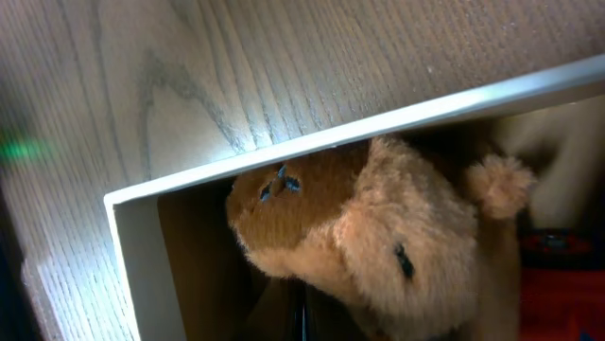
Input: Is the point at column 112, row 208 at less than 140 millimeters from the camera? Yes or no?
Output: yes
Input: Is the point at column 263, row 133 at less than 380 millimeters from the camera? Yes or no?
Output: yes
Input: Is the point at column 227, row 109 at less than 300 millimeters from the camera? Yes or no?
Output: yes
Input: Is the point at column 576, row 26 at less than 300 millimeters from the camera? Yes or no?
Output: yes
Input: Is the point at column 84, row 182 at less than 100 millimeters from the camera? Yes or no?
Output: no
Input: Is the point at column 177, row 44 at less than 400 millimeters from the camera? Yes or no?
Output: yes
